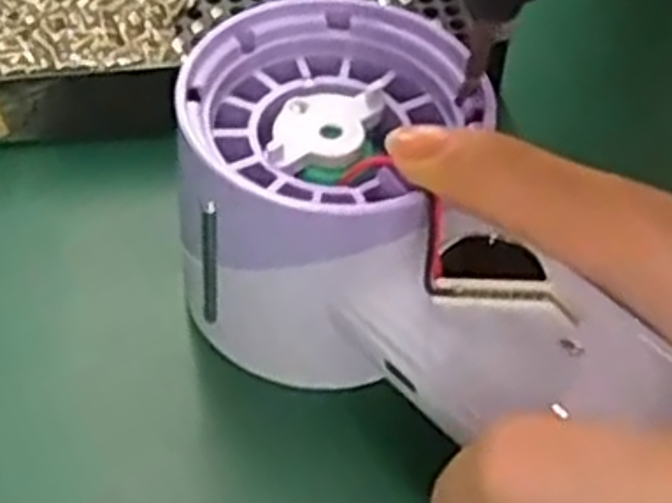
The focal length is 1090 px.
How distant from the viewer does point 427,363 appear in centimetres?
20.2

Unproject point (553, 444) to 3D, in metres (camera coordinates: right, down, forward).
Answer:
(0.031, 0.028, 0.168)

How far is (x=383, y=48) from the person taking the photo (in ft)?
0.772

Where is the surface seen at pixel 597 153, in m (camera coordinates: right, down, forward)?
(0.077, -0.030, 0.338)

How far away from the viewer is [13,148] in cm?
27.7

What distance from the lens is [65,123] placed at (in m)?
0.275

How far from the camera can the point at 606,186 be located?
0.606 feet

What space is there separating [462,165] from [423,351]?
0.035 meters

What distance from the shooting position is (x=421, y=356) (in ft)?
0.664

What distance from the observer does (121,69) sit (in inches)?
10.62

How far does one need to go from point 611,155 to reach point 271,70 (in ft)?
0.463

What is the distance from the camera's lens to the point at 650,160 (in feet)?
1.094

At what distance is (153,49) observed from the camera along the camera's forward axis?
0.910 feet

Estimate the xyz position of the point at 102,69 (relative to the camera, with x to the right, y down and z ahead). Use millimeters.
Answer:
(-59, -46, 268)
